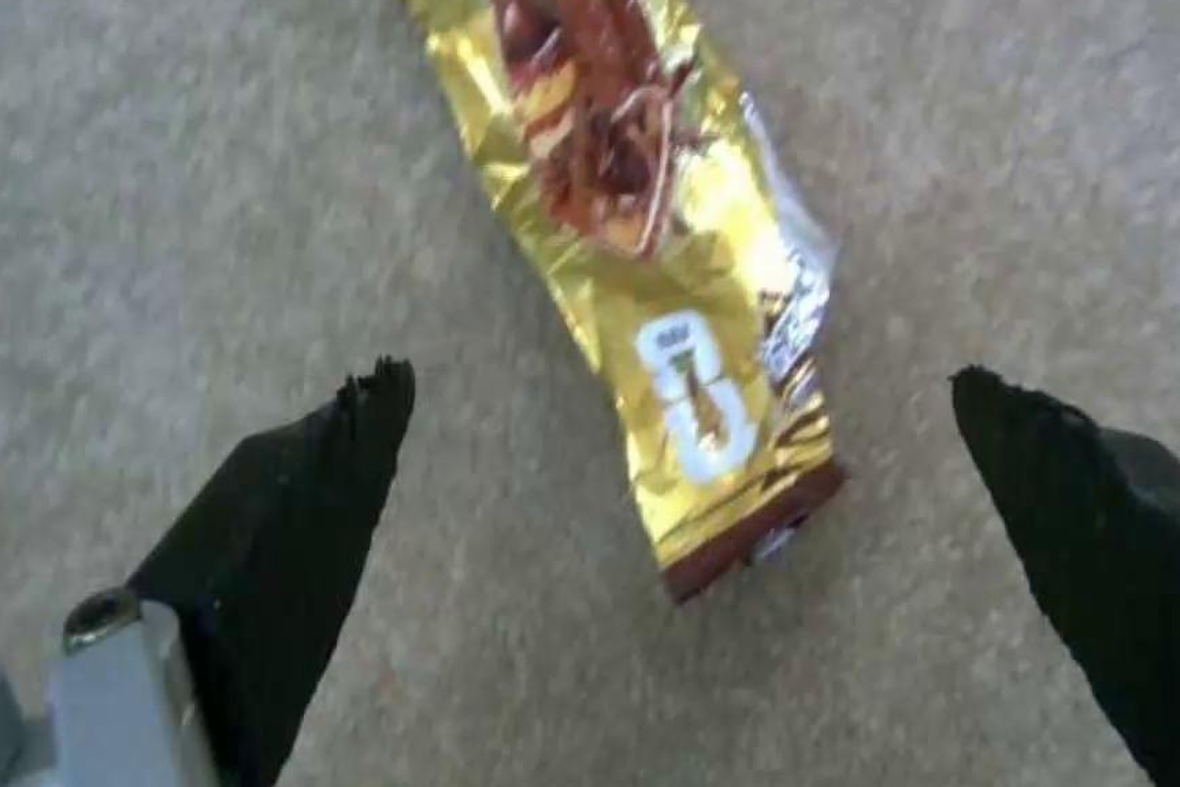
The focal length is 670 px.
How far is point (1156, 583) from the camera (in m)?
0.077
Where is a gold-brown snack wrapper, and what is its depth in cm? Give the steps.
Position in the image: (612, 134)
Edges: (523, 247), (764, 135)
Apparent span = sqrt((764 - 523)^2 + (247 - 135)^2) = 266 px
Physical span ≈ 6.9 cm
Depth = focal length * physical span / apparent span = 670 * 6.9 / 266 = 17.4 cm
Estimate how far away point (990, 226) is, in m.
0.185
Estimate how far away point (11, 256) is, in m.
0.176
